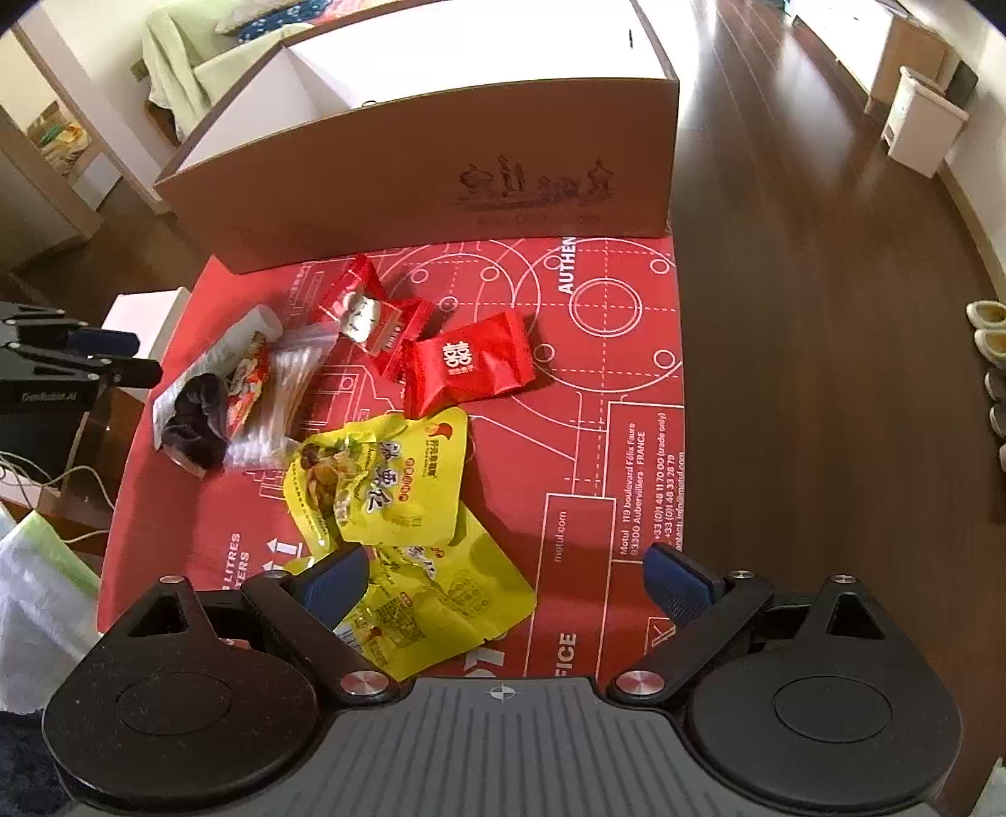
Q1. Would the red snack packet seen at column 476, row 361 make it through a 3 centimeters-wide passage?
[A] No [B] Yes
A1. A

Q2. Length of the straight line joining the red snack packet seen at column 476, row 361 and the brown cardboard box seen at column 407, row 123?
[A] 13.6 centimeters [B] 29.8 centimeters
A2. A

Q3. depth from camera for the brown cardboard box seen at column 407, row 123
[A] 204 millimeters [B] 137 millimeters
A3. A

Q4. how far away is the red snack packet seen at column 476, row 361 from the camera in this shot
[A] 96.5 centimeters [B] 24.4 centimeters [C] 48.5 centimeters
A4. B

